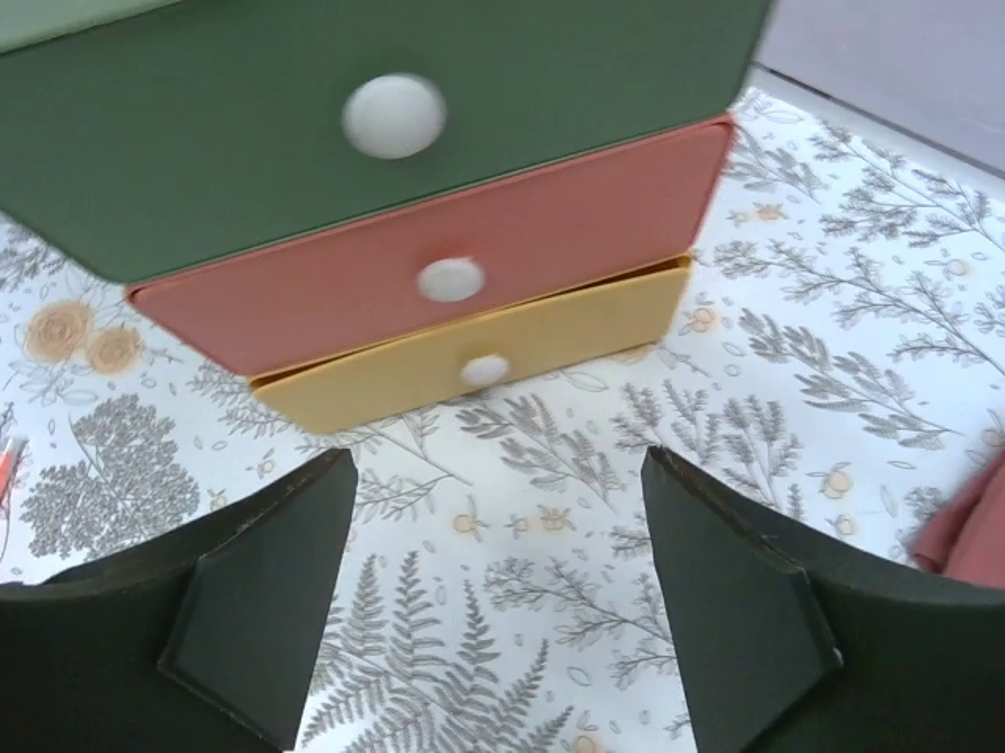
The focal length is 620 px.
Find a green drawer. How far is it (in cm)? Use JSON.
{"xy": [173, 140], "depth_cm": 12.5}
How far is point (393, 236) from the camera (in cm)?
17.6
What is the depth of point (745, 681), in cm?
8.8
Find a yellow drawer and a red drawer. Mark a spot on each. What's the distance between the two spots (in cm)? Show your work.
Yellow drawer: pixel (514, 344), depth ≈ 26.2 cm
Red drawer: pixel (570, 223), depth ≈ 19.4 cm
Gap in the image plane ≈ 3.8 cm
Depth gap = 26.2 - 19.4 = 6.8 cm
Distance = √(gap in the image plane² + depth gap²) = √(3.8² + 6.8²) = 7.8 cm
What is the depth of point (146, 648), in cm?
6.5
